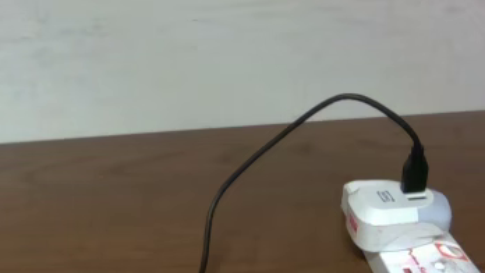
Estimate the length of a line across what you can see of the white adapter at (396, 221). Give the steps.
Physical size ≈ 5.2 cm
Edges: (396, 183), (396, 250)
Size in the image = 250 - 183 = 67 px
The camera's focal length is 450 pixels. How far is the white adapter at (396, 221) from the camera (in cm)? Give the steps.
Distance from the camera = focal length * physical size / size in the image = 450 * 5.2 / 67 = 34.9 cm
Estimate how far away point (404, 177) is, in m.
0.34
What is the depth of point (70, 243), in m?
0.42
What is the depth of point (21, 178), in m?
0.55
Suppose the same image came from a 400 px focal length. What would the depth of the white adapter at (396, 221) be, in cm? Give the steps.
Distance from the camera = focal length * physical size / size in the image = 400 * 5.2 / 67 = 31.0 cm
